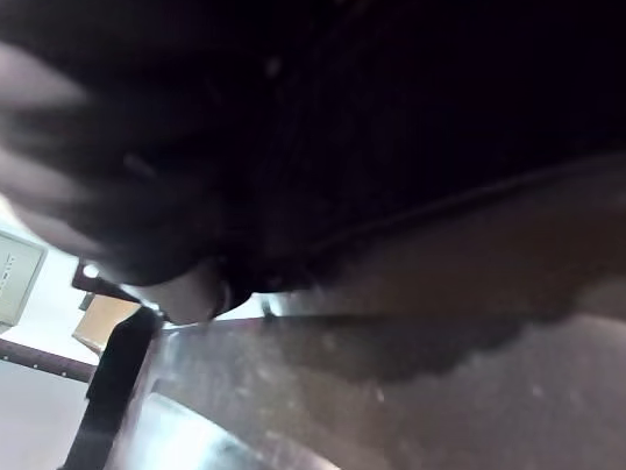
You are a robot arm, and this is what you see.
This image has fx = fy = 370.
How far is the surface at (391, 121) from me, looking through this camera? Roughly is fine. 93mm
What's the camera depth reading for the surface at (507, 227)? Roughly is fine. 91mm
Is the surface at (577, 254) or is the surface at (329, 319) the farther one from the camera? the surface at (329, 319)
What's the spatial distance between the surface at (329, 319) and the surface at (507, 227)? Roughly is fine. 55mm
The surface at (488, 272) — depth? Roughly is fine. 90mm
